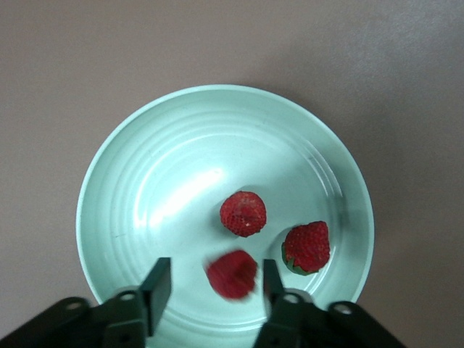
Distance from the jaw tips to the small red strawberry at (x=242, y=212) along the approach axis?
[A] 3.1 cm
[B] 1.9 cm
B
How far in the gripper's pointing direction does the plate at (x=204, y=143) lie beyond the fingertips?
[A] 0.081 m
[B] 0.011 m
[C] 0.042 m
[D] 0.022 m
C
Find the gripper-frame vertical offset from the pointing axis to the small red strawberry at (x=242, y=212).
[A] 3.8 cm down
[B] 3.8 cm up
B
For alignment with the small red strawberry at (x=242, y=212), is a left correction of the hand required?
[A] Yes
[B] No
B
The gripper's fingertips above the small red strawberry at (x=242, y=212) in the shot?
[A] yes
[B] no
B
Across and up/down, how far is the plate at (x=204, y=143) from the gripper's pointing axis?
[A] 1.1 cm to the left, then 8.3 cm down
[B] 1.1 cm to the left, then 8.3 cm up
B
